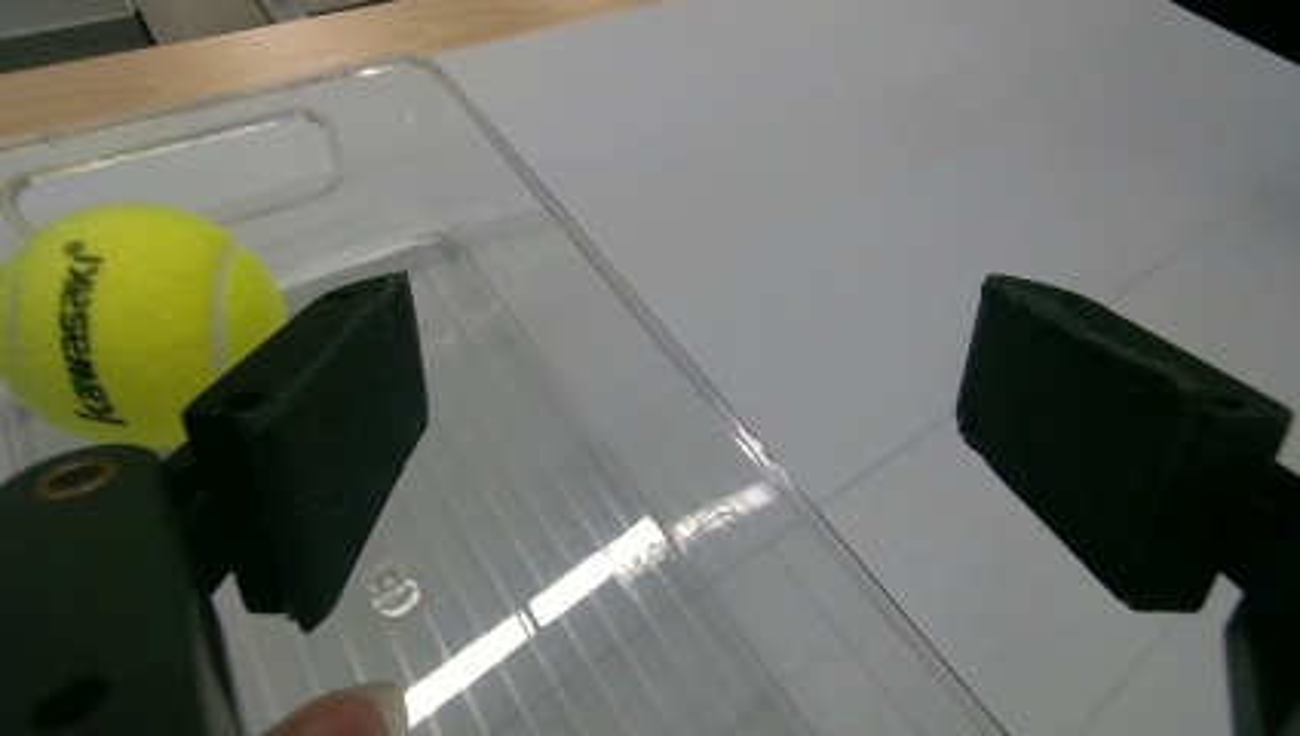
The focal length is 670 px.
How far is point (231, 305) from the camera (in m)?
0.173
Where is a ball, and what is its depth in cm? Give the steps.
Location: (130, 314)
Edge pixels: (41, 413), (204, 221)
Span in the image = √((204 - 41)² + (413 - 221)²) = 252 px
Actual span ≈ 6.0 cm
Distance = focal length × actual span / span in the image = 670 × 6.0 / 252 = 16.0 cm
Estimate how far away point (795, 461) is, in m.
0.222
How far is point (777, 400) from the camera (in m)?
0.236
